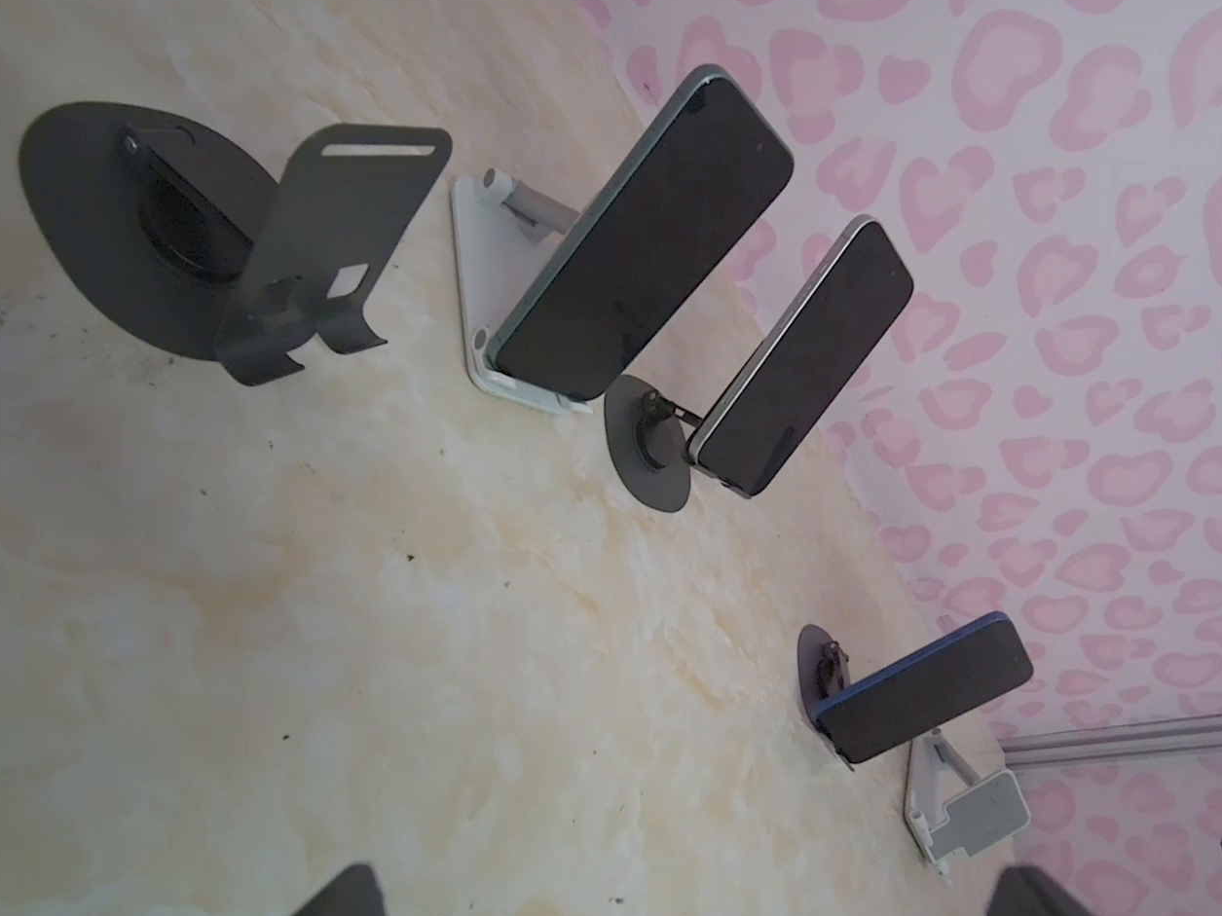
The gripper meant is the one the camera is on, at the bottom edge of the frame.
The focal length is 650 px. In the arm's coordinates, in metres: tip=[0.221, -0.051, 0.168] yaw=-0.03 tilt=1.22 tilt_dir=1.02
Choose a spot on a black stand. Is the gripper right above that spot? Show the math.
Black stand: at (648, 439)
Where the gripper would land: (196, 909)
Error right in the image ≈ 0.168 m
Error up in the image ≈ 0.234 m
Image right, in the arm's axes = (cos(yaw), sin(yaw)) = (cos(-0.03), sin(-0.03)) = (1.000, -0.030)
Image up, in the arm's axes = (-sin(yaw), cos(yaw)) = (0.030, 1.000)
Move = error right × image right + error up × image up = 0.168 × (1.000, -0.030) + 0.234 × (0.030, 1.000) = (0.175, 0.229) m
Goal = tip + move = (0.221, -0.051) + (0.175, 0.229) = (0.396, 0.178) m
Length of the move = √(0.175² + 0.229²) = 0.288 m
Lined up (within 0.02 m)? 0.288 ≥ 0.02, so no
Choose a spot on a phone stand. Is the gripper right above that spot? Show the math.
Phone stand: at (265, 256)
Where the gripper would land: (196, 909)
Error right in the image ≈ -0.051 m, ignoring height (the point only appears right of the landing spot because of the viewpoint)
Error up in the image ≈ 0.149 m
Image right, in the arm's axes = (cos(yaw), sin(yaw)) = (cos(-0.03), sin(-0.03)) = (1.000, -0.030)
Image up, in the arm's axes = (-sin(yaw), cos(yaw)) = (0.030, 1.000)
Move = error right × image right + error up × image up = -0.051 × (1.000, -0.030) + 0.149 × (0.030, 1.000) = (-0.047, 0.151) m
Goal = tip + move = (0.221, -0.051) + (-0.047, 0.151) = (0.174, 0.100) m
Length of the move = √((-0.047)² + 0.151²) = 0.158 m
Lined up (within 0.02 m)? 0.158 ≥ 0.02, so no
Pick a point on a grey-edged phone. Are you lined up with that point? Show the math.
Grey-edged phone: at (706, 167)
Where the gripper would land: (196, 909)
Error right in the image ≈ 0.055 m
Error up in the image ≈ 0.243 m
Image right, in the arm's axes = (cos(yaw), sin(yaw)) = (cos(-0.03), sin(-0.03)) = (1.000, -0.030)
Image up, in the arm's axes = (-sin(yaw), cos(yaw)) = (0.030, 1.000)
Move = error right × image right + error up × image up = 0.055 × (1.000, -0.030) + 0.243 × (0.030, 1.000) = (0.062, 0.241) m
Goal = tip + move = (0.221, -0.051) + (0.062, 0.241) = (0.283, 0.190) m
Length of the move = √(0.062² + 0.241²) = 0.249 m
Lined up (within 0.02 m)? 0.249 ≥ 0.02, so no
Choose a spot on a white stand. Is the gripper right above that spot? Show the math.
White stand: at (511, 224)
Where the gripper would land: (196, 909)
Error right in the image ≈ 0.050 m
Error up in the image ≈ 0.296 m
Image right, in the arm's axes = (cos(yaw), sin(yaw)) = (cos(-0.03), sin(-0.03)) = (1.000, -0.030)
Image up, in the arm's axes = (-sin(yaw), cos(yaw)) = (0.030, 1.000)
Move = error right × image right + error up × image up = 0.050 × (1.000, -0.030) + 0.296 × (0.030, 1.000) = (0.059, 0.294) m
Goal = tip + move = (0.221, -0.051) + (0.059, 0.294) = (0.280, 0.243) m
Length of the move = √(0.059² + 0.294²) = 0.300 m
Lined up (within 0.02 m)? 0.300 ≥ 0.02, so no
